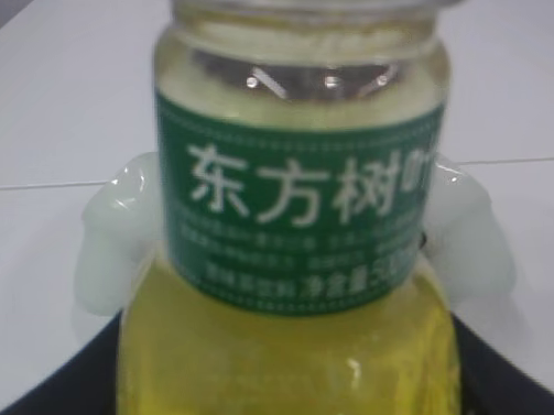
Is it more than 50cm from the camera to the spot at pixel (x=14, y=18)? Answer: yep
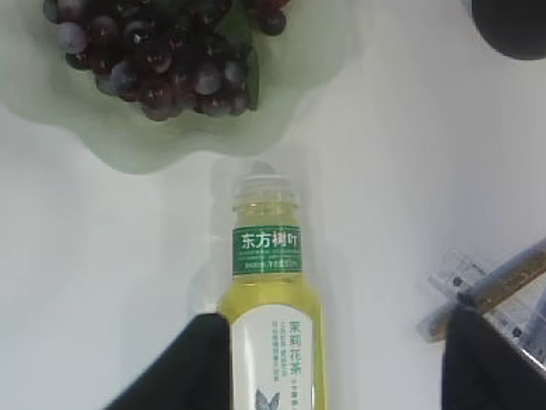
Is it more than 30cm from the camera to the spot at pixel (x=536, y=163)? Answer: yep
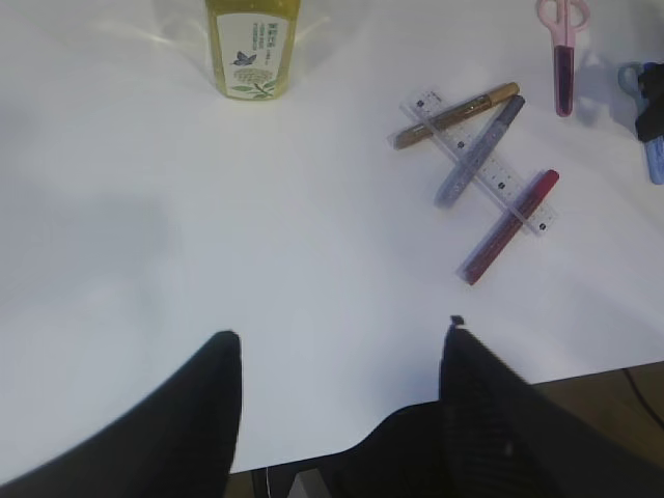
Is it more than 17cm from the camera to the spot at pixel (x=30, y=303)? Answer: yep
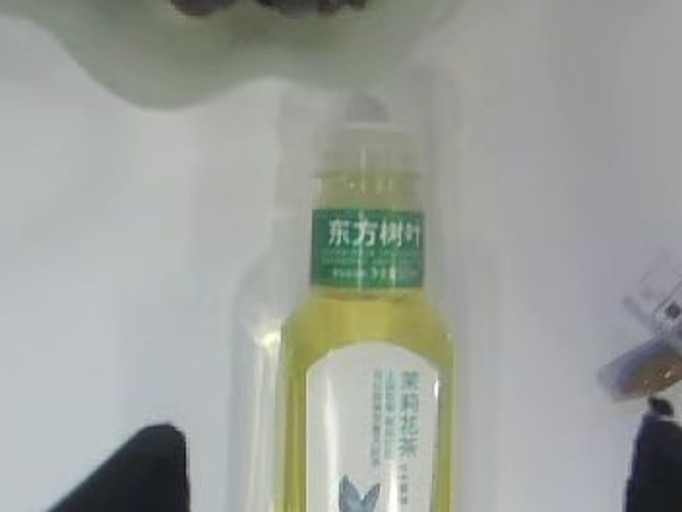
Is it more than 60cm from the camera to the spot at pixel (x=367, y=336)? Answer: nope
